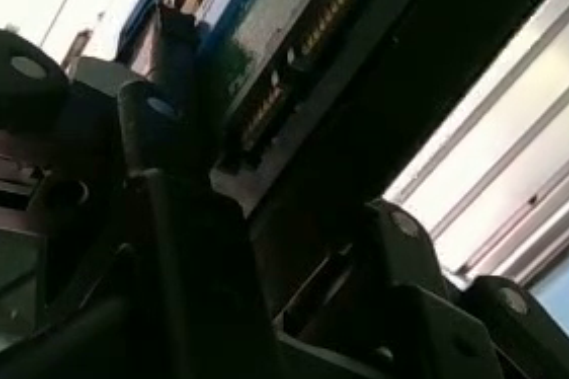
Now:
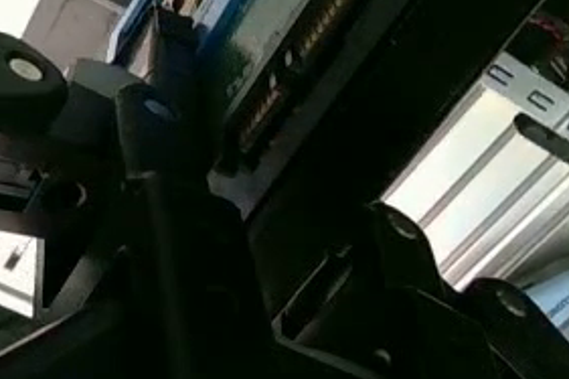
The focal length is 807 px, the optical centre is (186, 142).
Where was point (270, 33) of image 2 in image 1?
moved
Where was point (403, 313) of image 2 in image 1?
on the gripper
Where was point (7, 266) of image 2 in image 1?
hidden
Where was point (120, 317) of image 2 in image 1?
on the gripper
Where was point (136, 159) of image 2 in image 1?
on the gripper
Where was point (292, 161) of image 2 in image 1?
moved
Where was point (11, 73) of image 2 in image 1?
on the gripper
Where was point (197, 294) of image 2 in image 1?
on the gripper
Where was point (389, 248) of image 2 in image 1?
on the gripper
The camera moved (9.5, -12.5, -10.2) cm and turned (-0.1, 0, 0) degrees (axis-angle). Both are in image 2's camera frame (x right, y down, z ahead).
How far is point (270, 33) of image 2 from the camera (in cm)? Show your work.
Match in image 1: it moved, so can't triangulate
Estimated depth ≈ 13.1 cm
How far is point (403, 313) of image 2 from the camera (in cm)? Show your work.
Match in image 1: it moves with the camera, so can't triangulate
Estimated depth ≈ 9.9 cm
